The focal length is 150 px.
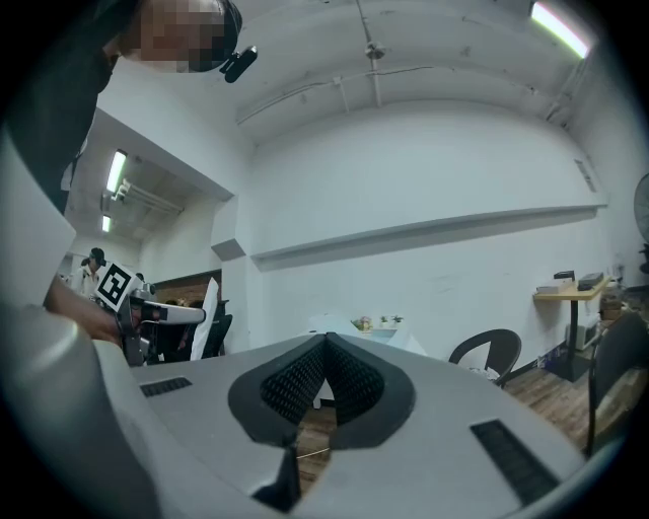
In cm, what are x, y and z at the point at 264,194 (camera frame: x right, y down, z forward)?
(-67.3, -71.1, 153.9)

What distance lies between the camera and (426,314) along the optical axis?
1.022m

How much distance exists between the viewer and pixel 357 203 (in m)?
1.187

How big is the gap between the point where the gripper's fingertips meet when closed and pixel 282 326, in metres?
1.454

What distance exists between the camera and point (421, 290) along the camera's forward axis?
3.504 feet

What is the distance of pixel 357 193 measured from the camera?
120.3cm

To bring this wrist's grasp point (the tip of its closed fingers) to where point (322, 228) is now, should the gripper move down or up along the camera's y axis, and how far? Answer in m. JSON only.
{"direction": "up", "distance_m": 0.303}

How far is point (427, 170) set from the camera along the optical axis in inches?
41.18

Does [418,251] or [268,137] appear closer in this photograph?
[418,251]

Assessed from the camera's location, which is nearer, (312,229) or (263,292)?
(312,229)

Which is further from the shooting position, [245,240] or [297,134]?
[297,134]

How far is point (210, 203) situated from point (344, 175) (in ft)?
6.695

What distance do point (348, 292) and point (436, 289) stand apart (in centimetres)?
70.6

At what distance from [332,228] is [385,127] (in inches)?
49.37

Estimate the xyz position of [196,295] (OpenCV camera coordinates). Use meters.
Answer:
(-1.954, 0.548, 1.882)

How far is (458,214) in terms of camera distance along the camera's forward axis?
91.9cm

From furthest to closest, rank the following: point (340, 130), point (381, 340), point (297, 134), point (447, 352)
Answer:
1. point (297, 134)
2. point (340, 130)
3. point (447, 352)
4. point (381, 340)

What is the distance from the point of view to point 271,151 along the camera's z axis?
1674 mm

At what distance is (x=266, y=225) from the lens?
1440 mm

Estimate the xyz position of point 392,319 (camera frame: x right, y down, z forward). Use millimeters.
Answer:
(490, 444, 1030)

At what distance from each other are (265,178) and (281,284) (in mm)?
1210

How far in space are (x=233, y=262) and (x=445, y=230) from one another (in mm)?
2000

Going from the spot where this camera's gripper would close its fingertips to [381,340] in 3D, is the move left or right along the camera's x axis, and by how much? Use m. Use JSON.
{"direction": "right", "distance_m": 0.320}

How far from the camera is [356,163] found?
125.9cm

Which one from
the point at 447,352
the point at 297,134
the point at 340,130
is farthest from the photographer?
the point at 297,134

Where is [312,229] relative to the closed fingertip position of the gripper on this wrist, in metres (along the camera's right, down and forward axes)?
(-0.102, -0.301, 1.161)

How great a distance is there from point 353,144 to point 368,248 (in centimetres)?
106.2
